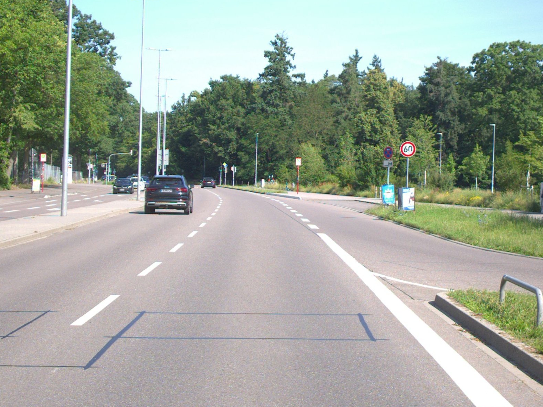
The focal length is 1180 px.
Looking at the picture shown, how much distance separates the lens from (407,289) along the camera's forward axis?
645 inches

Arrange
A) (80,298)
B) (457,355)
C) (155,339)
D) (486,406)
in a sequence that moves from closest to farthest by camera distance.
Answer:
1. (486,406)
2. (457,355)
3. (155,339)
4. (80,298)

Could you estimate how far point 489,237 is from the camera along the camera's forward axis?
30.3 metres

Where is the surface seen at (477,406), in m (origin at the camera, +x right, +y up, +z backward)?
(1.43, -1.39, -8.18)

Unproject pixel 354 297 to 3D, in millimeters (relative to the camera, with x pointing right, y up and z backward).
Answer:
(1066, -1202, -15252)

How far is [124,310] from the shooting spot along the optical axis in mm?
13616

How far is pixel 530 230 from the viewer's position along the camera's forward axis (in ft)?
105

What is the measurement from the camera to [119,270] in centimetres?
1864

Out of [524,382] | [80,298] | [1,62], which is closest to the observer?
[524,382]

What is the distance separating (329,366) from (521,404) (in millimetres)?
1993

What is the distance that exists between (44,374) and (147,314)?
3.97m

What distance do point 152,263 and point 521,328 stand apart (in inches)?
392

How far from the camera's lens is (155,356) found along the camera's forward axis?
404 inches

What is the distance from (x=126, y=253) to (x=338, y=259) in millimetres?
4211

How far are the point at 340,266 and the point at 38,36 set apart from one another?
195 feet

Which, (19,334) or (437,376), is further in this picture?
(19,334)

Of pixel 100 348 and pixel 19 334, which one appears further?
pixel 19 334

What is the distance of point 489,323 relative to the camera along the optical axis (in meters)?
11.8

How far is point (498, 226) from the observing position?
34.1 m

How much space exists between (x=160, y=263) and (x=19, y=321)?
25.9 feet

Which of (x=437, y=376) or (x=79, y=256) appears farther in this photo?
(x=79, y=256)

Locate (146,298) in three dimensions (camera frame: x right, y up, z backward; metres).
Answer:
(-1.55, -1.17, -14.69)

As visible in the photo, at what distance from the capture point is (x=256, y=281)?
17.3m
